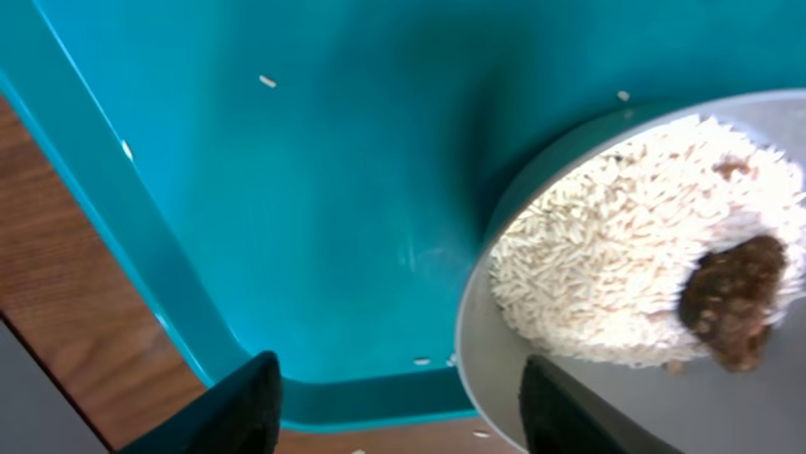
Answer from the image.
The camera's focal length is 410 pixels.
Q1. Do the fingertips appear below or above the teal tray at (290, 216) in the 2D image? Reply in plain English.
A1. The fingertips appear below the teal tray at (290, 216) in the 2D image.

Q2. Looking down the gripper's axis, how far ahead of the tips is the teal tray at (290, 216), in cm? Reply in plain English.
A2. The axial distance from the jaws to the teal tray at (290, 216) is 7 centimetres.

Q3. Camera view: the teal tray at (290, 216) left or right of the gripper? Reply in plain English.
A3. Aligning the TCP with the teal tray at (290, 216) requires a shift to the left.

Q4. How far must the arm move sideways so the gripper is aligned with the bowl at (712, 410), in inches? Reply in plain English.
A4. Relative to the jaws, the side-to-side position of the bowl at (712, 410) is 4 inches to the right.

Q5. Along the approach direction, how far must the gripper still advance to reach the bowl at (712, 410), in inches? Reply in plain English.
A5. Projected onto the approach axis, the distance from the fingertips to the bowl at (712, 410) comes to 1 inch.

